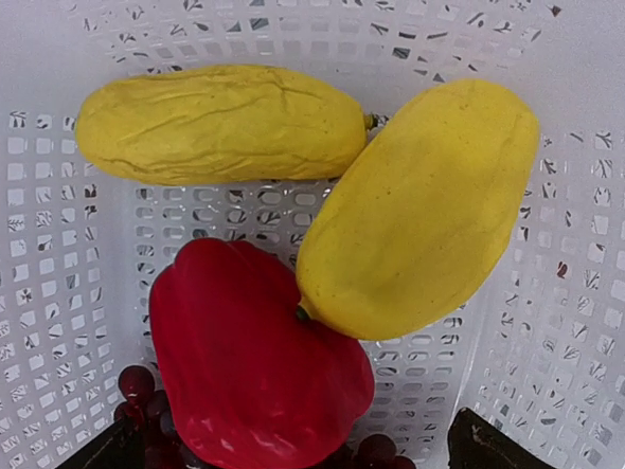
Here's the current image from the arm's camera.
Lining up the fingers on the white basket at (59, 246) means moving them 103 millimeters to the left and 31 millimeters up.
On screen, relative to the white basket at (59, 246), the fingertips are lower.
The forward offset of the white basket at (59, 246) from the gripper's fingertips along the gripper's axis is 63 millimeters.
